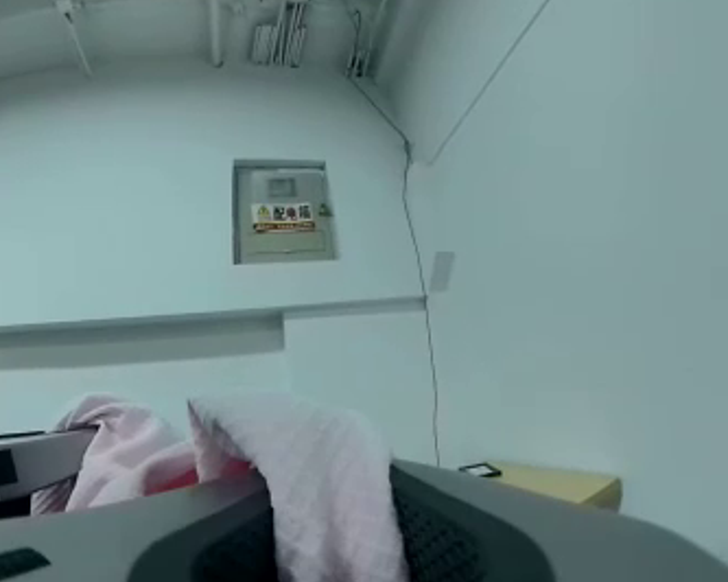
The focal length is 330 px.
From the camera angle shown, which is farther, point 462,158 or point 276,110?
point 276,110

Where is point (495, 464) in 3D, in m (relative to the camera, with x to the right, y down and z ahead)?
(0.499, 0.658, 1.120)

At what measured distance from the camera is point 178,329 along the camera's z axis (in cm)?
125.1

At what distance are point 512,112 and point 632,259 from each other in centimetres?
65.0

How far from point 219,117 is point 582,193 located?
159.9cm

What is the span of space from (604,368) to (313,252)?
114.6cm

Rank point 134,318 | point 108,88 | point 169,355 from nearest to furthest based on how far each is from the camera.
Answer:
point 134,318 < point 169,355 < point 108,88

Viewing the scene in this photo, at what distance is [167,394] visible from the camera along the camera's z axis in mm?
1162

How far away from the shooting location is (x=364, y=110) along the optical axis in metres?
1.750

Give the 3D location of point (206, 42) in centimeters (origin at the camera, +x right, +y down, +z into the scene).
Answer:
(-87.7, -139.5, 150.1)

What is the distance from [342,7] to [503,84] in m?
1.088

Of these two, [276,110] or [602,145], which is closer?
[602,145]

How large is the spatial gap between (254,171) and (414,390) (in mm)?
1226

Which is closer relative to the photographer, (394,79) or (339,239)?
(339,239)

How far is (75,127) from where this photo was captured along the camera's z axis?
1223mm

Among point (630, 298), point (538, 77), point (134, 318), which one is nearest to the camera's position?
point (630, 298)

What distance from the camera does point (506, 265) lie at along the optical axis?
1139 mm

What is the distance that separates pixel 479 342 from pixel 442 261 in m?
0.390

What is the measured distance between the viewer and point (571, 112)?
31.67 inches

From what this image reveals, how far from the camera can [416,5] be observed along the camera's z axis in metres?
1.403

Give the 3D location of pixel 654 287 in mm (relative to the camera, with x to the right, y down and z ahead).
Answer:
(695, -11, 643)

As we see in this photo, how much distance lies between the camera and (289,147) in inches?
59.97

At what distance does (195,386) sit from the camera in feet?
3.958
